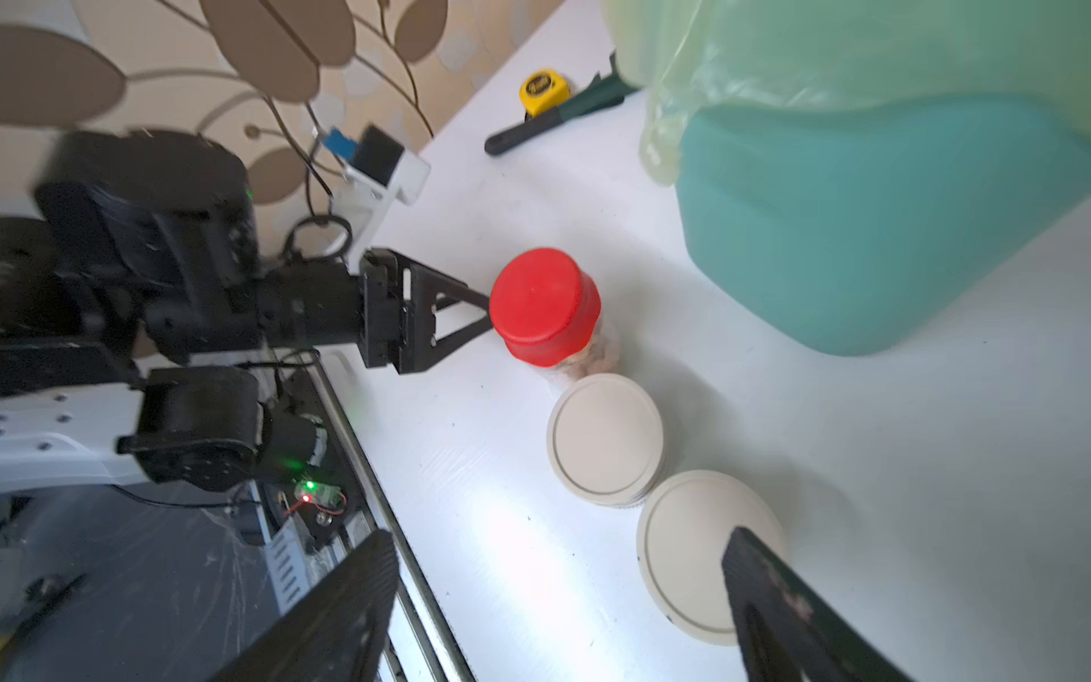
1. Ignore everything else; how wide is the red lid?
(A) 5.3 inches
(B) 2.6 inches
(B)
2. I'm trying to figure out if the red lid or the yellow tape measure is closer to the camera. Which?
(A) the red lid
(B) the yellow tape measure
(A)
